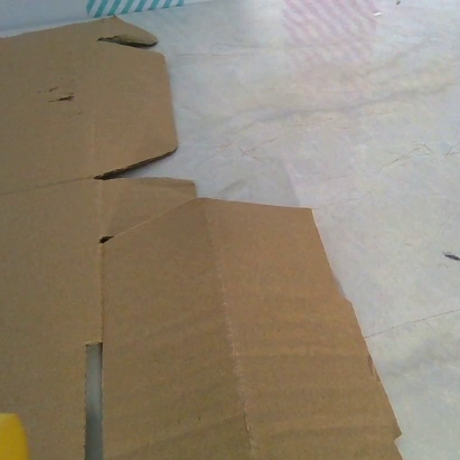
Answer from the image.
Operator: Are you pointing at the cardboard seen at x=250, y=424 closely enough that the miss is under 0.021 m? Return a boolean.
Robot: False
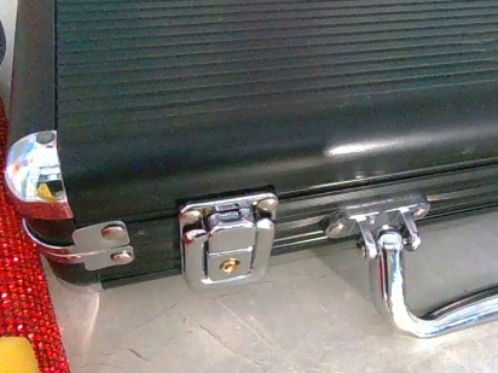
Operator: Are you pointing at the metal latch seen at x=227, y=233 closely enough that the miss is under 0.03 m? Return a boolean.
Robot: True
